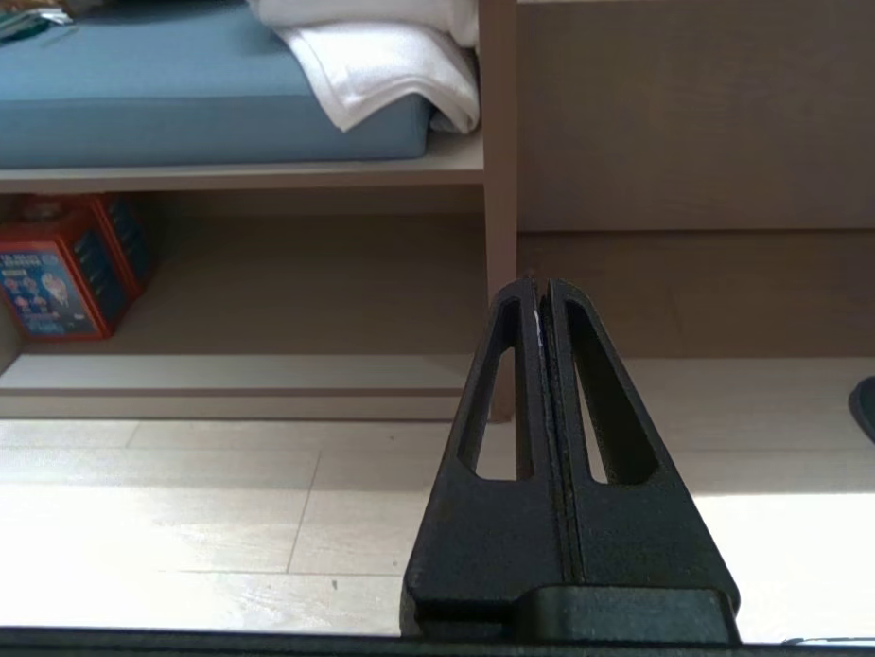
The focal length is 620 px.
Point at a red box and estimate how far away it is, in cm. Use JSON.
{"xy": [43, 256], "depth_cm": 90.5}
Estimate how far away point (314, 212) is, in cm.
126.6
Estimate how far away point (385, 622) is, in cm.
72.5
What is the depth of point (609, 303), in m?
1.142
